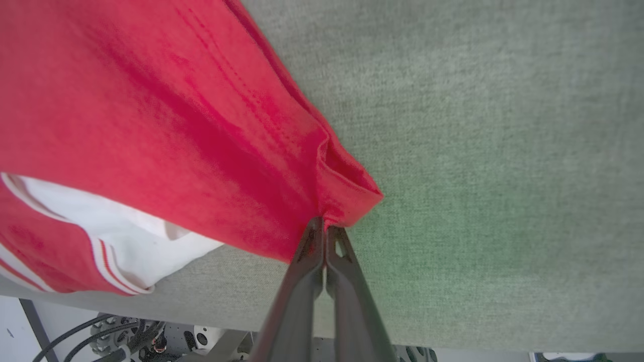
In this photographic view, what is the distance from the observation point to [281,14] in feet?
0.29

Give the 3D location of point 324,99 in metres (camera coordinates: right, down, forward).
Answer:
(0.001, -0.031, 0.095)

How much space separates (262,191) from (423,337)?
10.7 centimetres

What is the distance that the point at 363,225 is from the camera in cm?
10.9

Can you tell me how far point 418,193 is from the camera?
0.10 metres

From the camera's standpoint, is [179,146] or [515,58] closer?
[515,58]

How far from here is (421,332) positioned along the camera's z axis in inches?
4.84

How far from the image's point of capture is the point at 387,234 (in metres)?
0.11

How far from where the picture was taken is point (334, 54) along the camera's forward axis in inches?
3.55

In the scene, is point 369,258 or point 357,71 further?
point 369,258

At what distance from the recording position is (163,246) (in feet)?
0.42

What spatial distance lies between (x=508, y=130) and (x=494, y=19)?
3.6cm

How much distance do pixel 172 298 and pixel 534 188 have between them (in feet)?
0.66

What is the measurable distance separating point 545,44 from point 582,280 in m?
0.09

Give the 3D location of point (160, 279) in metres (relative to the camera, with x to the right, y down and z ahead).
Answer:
(-0.098, 0.060, 0.150)

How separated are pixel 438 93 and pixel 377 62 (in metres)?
0.02

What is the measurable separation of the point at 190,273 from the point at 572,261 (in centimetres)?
18.6

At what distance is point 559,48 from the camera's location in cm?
7.5

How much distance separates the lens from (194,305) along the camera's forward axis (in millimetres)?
158

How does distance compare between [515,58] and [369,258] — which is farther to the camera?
[369,258]

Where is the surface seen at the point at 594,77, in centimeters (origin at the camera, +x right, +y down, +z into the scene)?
(8.7, -3.3, 7.5)
